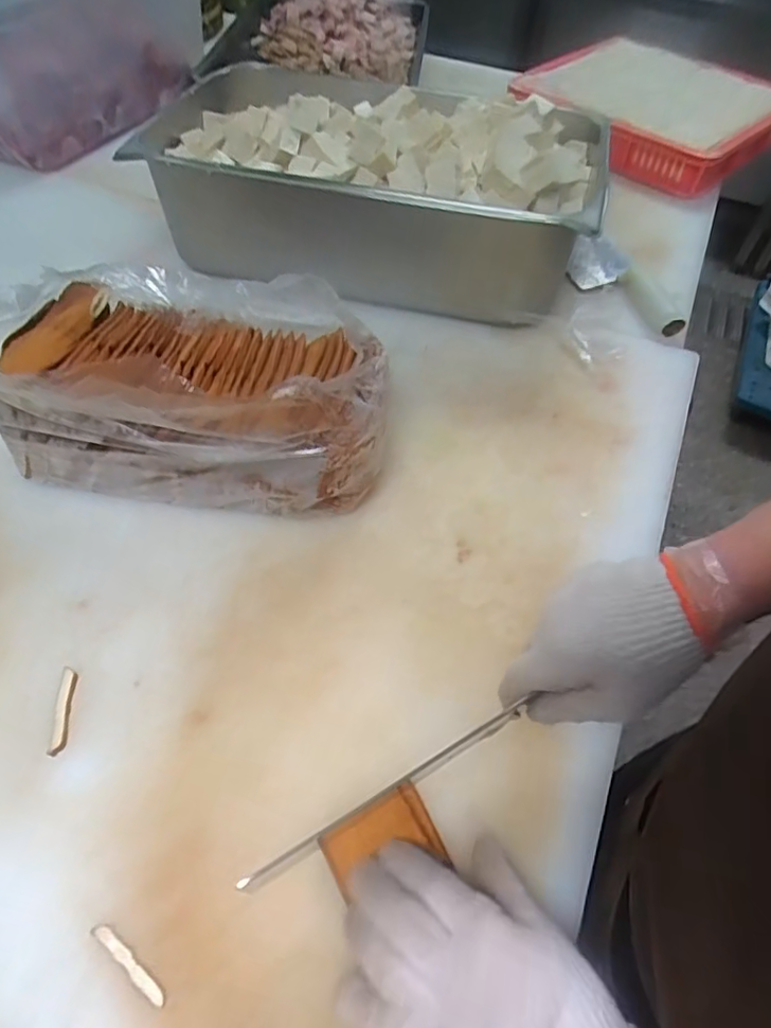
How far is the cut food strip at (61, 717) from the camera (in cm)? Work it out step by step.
Edge pixels: (71, 668), (55, 757)
Real span ≈ 6.4 cm
Span in pixels = √((71 − 55)² + (757 − 668)²) = 90 px
Focal length ≈ 600 px
Depth = focal length × real span ÷ span in pixels = 600 × 6.4 ÷ 90 = 42.7 cm
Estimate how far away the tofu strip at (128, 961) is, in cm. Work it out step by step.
Edge pixels: (98, 925), (163, 1006)
Real span ≈ 5.9 cm
Span in pixels = √((163 − 98)² + (1006 − 925)²) = 104 px
Depth = focal length × real span ÷ span in pixels = 600 × 5.9 ÷ 104 = 34.0 cm
